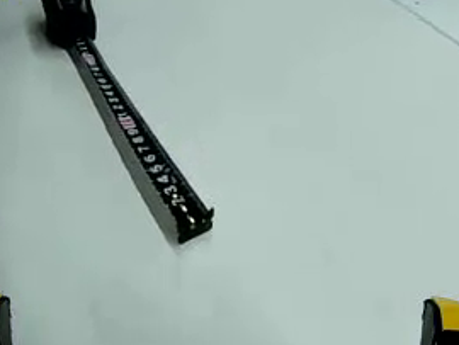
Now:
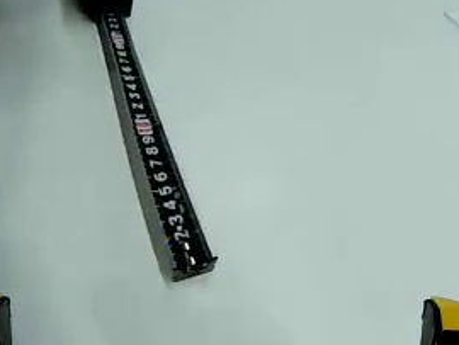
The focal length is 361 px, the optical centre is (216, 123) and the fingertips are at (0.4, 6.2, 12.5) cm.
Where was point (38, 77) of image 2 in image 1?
[22, 97]
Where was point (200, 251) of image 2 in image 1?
[196, 209]
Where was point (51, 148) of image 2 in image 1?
[46, 155]
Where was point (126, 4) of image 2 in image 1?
[91, 29]
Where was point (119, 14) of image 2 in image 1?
[86, 38]
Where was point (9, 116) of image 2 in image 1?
[1, 133]
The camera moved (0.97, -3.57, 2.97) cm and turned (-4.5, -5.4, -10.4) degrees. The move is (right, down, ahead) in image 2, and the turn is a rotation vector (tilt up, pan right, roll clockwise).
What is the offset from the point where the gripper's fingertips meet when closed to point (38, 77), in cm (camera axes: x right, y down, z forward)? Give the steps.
In image 1: (22, 97)
Lens distortion: too large to triangulate
Estimated depth ≈ 26.7 cm
Right of the camera ≈ -14.5 cm
Down from the camera ≈ -3.8 cm
From the fingertips = (right, down, depth) - fingertips = (-14.5, -3.8, 26.7) - (0.4, 6.2, 12.5) = (-14.9, -10.0, 14.2) cm
Would closing now pinch that exact spot? no
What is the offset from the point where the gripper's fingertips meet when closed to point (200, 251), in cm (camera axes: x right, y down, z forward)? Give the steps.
In image 1: (196, 209)
Lens distortion: small
Corrected for the turn = (196, 209) rotated by (4.5, 5.4, 10.4) degrees = (218, 178)
Shift in y = 178 - 251 = -73 px
Pixels from centre = 178 - 123 = 55 px
Depth = (focal length × move down - pixels from centre × move ahead) / shift = (361 × (-3.57) - 55 × 2.97) / (-73) = (-1288.77 - 163.35) / (-73) = -1452.12 / (-73) = 19.9 cm
Right of the camera ≈ -0.9 cm
Down from the camera ≈ 7.4 cm
From the fingertips = (right, down, depth) - fingertips = (-0.9, 7.4, 19.9) - (0.4, 6.2, 12.5) = (-1.3, 1.2, 7.4) cm
Would closing now pinch that exact spot? no
